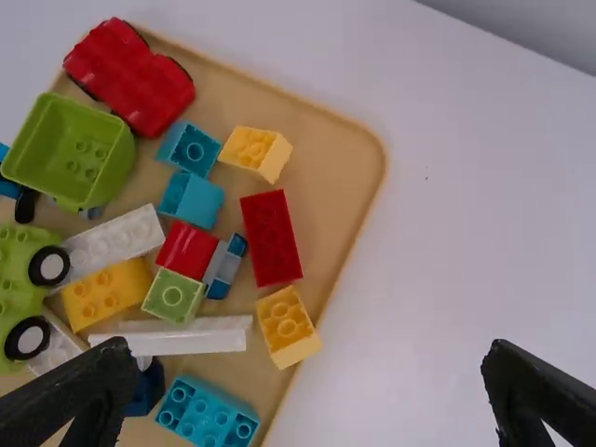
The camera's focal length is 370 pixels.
**Could you estimate how far the long red block seen at (270, 237) is from the camera? Use inches.**
10.1 inches.

**Estimate the true distance between the long red block seen at (270, 237) and the spot at (59, 41). Use inches.**
9.9 inches.

**Distance of the spot at (22, 393) from the lens? Use inches.**
2.5 inches.

**Camera distance of the spot at (59, 41)? Use inches.**
11.9 inches.

**Please report the distance between the lens and the spot at (25, 84). Use inches.**
11.7 inches.

